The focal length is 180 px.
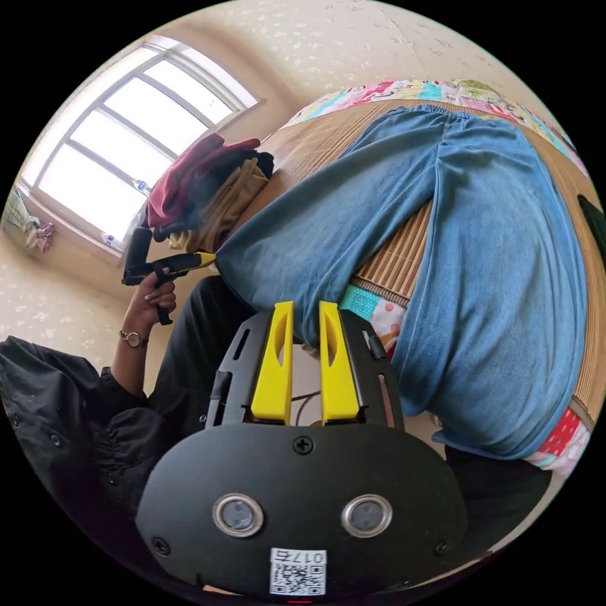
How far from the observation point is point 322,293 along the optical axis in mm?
188

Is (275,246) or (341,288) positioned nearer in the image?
(341,288)

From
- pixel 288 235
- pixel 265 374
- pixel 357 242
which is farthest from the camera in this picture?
pixel 288 235

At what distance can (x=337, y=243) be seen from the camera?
0.200 metres

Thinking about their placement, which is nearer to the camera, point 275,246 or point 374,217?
point 374,217

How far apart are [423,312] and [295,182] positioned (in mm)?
365

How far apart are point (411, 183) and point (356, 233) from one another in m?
0.117

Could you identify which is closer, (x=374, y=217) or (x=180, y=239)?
(x=374, y=217)

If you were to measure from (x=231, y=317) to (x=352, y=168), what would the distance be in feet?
1.180

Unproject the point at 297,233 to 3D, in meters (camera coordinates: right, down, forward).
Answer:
(-0.009, -0.112, 0.248)

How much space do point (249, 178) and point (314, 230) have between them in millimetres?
314

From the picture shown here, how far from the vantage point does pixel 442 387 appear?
115 millimetres

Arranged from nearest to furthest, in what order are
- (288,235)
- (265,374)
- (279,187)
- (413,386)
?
(265,374)
(413,386)
(288,235)
(279,187)

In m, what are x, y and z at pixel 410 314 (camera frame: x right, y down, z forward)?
(0.095, 0.005, 0.139)

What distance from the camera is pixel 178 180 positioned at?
0.264 meters

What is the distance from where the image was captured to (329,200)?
0.787 ft

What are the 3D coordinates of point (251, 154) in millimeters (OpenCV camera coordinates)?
(-137, -409, 351)

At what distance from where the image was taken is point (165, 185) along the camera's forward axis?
254mm

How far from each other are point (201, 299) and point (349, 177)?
0.387 metres

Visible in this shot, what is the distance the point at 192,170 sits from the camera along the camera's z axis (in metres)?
0.269

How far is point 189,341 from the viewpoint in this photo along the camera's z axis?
316 mm

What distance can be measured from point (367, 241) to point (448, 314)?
110mm

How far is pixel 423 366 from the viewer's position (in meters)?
0.126
